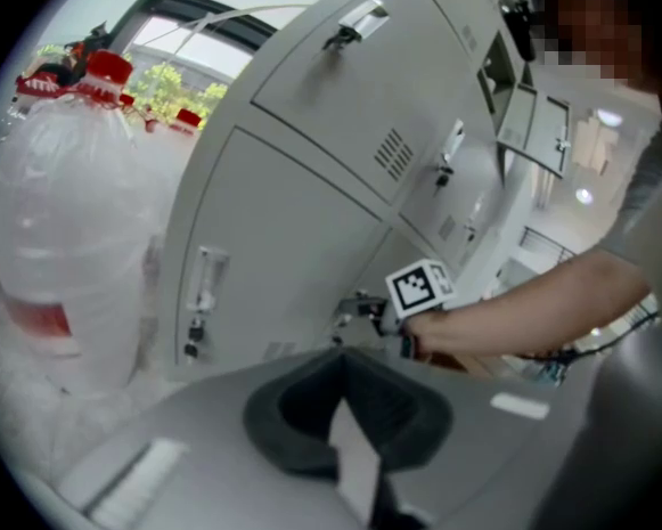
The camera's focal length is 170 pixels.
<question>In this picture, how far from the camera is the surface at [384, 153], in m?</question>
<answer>About 0.24 meters.</answer>
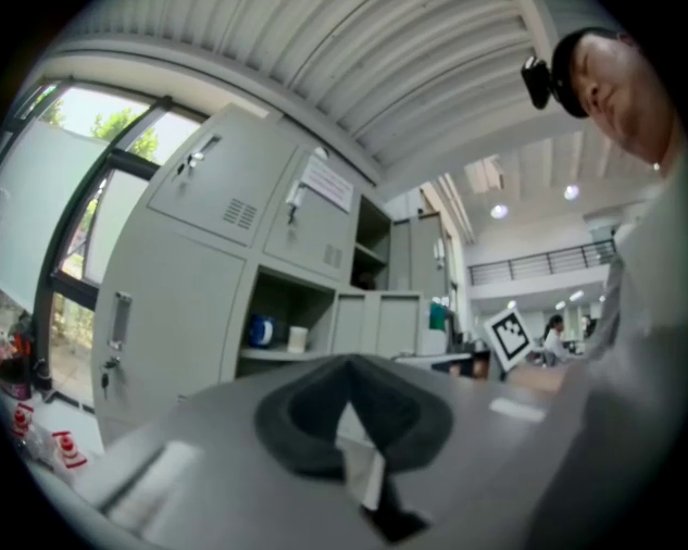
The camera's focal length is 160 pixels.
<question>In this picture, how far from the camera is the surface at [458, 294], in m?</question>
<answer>About 4.09 meters.</answer>
